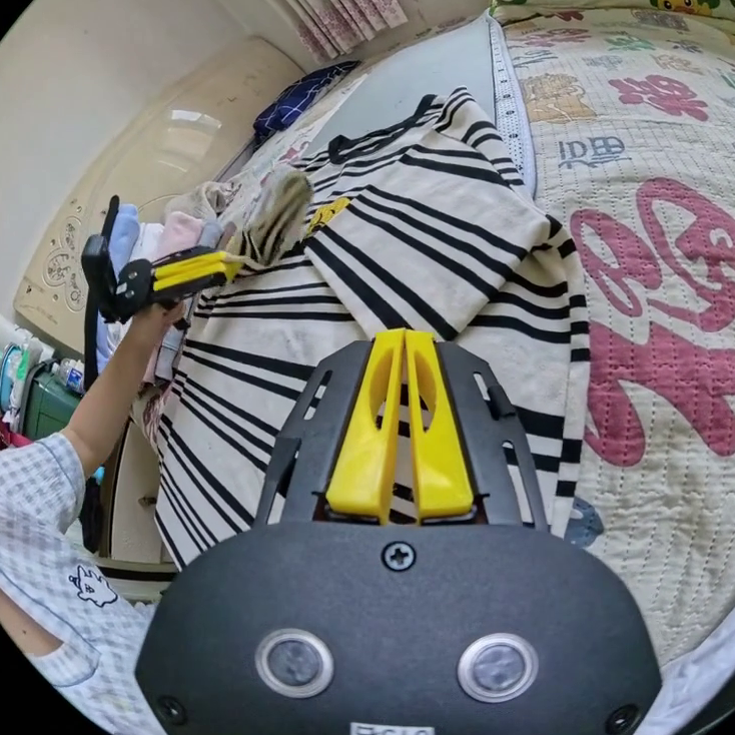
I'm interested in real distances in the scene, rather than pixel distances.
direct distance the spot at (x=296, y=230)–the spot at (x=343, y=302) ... 19 cm
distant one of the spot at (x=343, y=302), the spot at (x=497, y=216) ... The spot at (x=343, y=302)
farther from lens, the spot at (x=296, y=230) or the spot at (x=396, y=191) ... The spot at (x=296, y=230)
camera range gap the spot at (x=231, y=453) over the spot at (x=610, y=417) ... 18 cm
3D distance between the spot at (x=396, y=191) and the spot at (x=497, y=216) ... 15 cm
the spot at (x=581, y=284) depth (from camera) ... 15 cm
